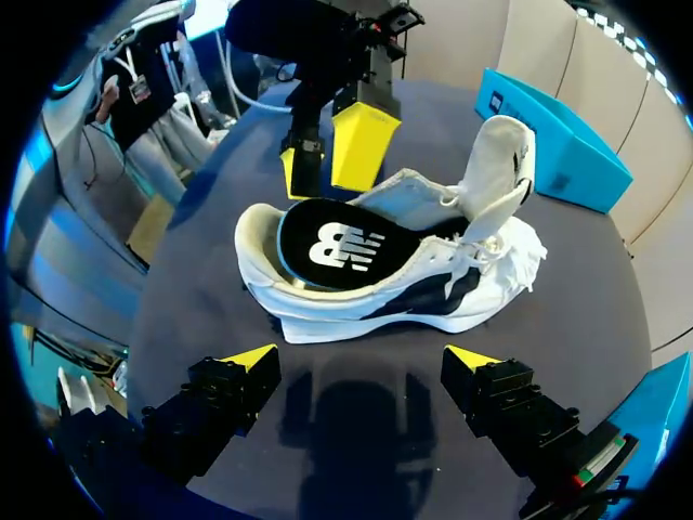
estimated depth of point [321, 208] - 15 centimetres
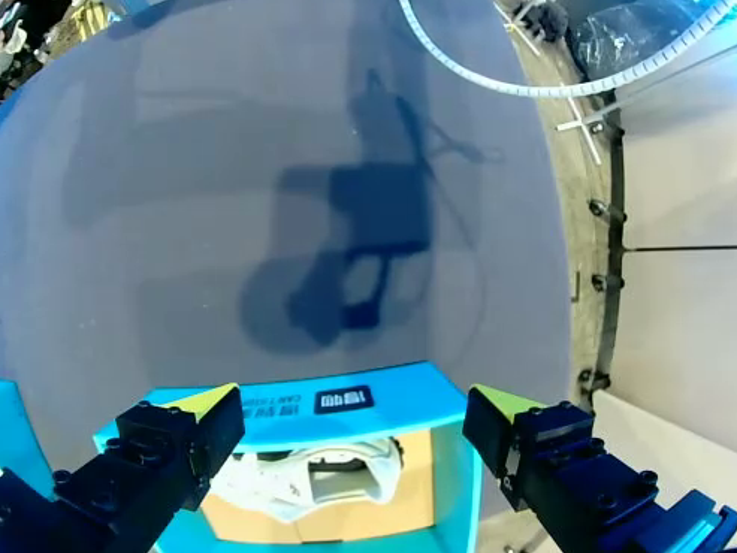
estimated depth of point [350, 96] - 35 centimetres
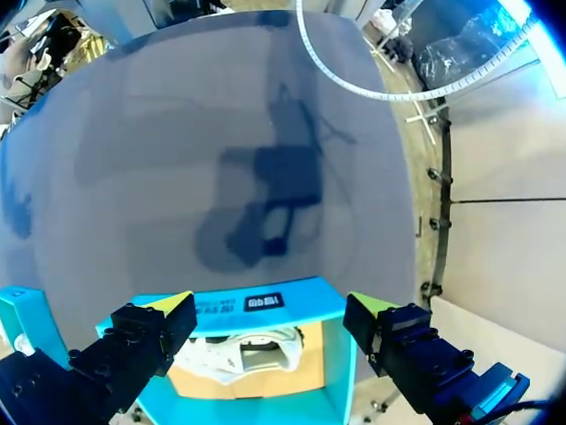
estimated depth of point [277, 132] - 36 centimetres
